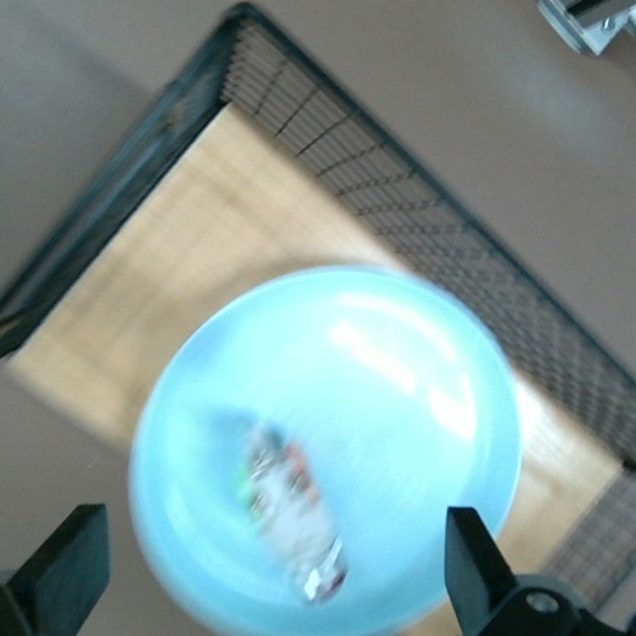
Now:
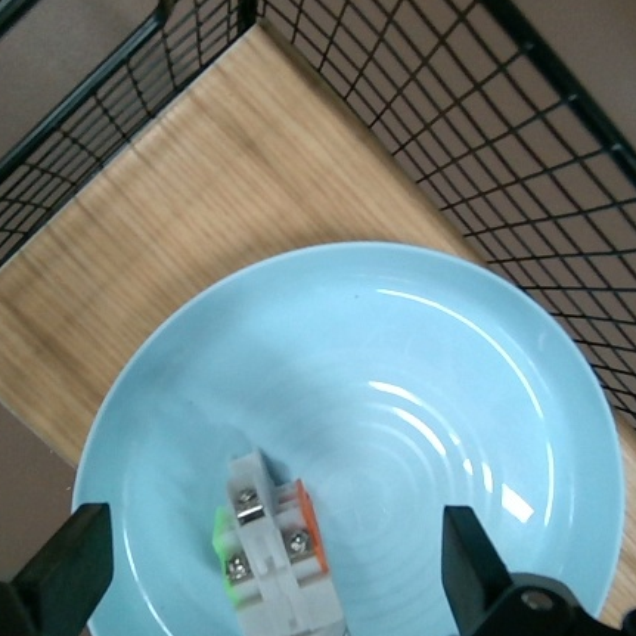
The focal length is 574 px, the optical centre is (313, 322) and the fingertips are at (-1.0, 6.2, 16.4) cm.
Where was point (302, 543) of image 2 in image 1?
[300, 483]
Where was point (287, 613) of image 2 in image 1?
[293, 529]
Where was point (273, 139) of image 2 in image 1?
[249, 192]
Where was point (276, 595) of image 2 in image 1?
[285, 519]
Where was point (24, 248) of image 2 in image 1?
[73, 290]
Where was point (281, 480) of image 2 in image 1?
[281, 440]
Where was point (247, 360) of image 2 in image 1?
[247, 359]
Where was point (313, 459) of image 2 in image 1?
[303, 421]
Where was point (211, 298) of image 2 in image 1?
[220, 319]
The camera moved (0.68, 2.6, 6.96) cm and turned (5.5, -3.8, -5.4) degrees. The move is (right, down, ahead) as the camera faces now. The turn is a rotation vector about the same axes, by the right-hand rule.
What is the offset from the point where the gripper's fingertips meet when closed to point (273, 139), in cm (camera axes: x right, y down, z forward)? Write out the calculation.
In image 1: (249, 192)
Lens distortion: small
Without the rotation = (249, 192) rotated by (-5.5, 3.8, 5.4) degrees = (298, 246)
Shift in y = 246 - 139 = 107 px
Pixels from centre = 246 - 322 = -76 px
Depth = (focal length * move down - pixels from centre * move ahead) / shift = (574 * 2.6 - (-76) * 6.96) / 107 = (1492.4 - (-528.96)) / 107 = 2021.36 / 107 = 18.9 cm
Right of the camera = (x - centre x) * depth / focal length = (273 - 313) * 18.9 / 574 = -1.3 cm
Down from the camera = (y - centre y) * depth / focal length = (139 - 322) * 18.9 / 574 = -6.0 cm
From the fingertips = (right, down, depth) - fingertips = (-1.3, -6.0, 18.9) - (-1.0, 6.2, 16.4) = (-0.3, -12.2, 2.5) cm
Between the fingers? no
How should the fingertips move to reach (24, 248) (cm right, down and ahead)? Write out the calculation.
In image 1: (73, 290)
Lens distortion: small
Without the rotation = (73, 290) rotated by (-5.5, 3.8, 5.4) degrees = (118, 325)
Shift in x = 118 - 24 = 94 px
Pixels from centre = 118 - 313 = -195 px
Depth = (focal length * move right - pixels from centre * move ahead) / shift = (574 * 0.68 - (-195) * 6.96) / 94 = (390.32 - (-1357.2)) / 94 = 1747.52 / 94 = 18.6 cm
Right of the camera = (x - centre x) * depth / focal length = (24 - 313) * 18.6 / 574 = -9.4 cm
Down from the camera = (y - centre y) * depth / focal length = (248 - 322) * 18.6 / 574 = -2.4 cm
From the fingertips = (right, down, depth) - fingertips = (-9.4, -2.4, 18.6) - (-1.0, 6.2, 16.4) = (-8.4, -8.6, 2.2) cm
Between the fingers? no
